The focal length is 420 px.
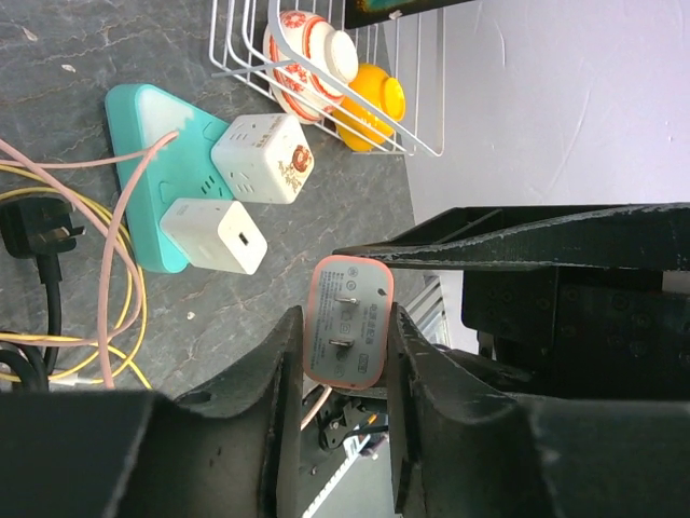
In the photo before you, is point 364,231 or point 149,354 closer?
point 149,354

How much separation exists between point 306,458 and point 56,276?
332 mm

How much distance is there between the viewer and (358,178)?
0.591 metres

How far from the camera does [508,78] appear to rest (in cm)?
63.4

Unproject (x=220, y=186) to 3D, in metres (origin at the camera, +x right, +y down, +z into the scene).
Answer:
(-0.109, -0.062, 0.353)

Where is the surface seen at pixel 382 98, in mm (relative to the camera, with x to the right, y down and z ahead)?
(37, -191, 498)

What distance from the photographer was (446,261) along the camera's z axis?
156 mm

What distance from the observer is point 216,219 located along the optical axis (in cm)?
28.3

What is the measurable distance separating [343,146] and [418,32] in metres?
0.270

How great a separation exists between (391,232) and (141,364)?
0.431m

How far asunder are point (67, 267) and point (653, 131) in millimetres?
687

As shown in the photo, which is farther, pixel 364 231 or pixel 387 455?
pixel 387 455

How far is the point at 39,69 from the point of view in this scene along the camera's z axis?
0.897 feet

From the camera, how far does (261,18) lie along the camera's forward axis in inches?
17.28

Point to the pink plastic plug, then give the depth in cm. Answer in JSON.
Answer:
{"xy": [348, 337], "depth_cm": 13.7}

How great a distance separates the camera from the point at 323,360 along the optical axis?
13.7cm

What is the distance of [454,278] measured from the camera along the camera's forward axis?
807 mm
